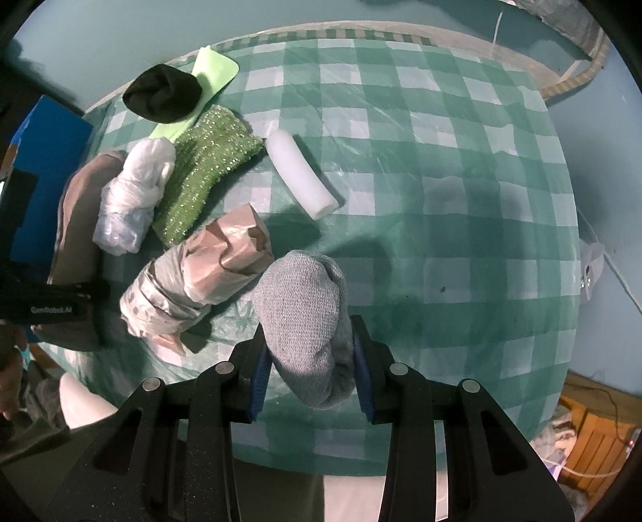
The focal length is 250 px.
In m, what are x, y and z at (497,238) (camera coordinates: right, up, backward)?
(0.145, 0.017, -0.152)

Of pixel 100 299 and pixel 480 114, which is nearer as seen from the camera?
pixel 480 114

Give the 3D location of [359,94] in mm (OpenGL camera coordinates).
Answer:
(42, 142, -175)

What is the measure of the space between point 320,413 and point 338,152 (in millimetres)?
195

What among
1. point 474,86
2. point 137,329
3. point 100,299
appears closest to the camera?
point 137,329

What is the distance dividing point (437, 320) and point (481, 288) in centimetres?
4.4

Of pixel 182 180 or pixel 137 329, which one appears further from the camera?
pixel 182 180

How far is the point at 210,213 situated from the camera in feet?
0.591

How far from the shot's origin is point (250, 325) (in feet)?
0.557

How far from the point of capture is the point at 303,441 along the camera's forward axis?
157 millimetres

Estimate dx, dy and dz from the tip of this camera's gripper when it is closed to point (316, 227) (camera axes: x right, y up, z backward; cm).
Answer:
(0.3, 5.9, -4.1)

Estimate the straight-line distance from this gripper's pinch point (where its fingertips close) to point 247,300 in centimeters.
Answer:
6.3

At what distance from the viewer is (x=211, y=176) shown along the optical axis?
0.175 metres

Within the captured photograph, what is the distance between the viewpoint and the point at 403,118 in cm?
16.9

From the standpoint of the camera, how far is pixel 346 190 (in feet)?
0.558

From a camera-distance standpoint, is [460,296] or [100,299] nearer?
[460,296]

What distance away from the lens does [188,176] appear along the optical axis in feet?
0.583

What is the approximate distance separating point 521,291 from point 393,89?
0.662 feet

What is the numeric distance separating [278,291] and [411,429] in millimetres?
61

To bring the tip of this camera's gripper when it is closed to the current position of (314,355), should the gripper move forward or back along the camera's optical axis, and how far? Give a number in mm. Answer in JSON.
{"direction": "back", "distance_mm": 48}

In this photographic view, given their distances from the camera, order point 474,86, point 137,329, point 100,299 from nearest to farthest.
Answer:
point 137,329 → point 474,86 → point 100,299

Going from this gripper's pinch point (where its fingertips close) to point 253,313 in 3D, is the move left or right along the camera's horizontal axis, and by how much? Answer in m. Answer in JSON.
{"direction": "left", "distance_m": 0.042}

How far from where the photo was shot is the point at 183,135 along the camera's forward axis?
182 millimetres

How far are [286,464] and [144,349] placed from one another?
0.530ft

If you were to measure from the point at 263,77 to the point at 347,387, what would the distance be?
0.838ft

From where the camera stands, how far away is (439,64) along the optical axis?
16.9 cm

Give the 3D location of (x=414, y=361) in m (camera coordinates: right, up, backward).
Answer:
(0.073, -0.071, -0.154)
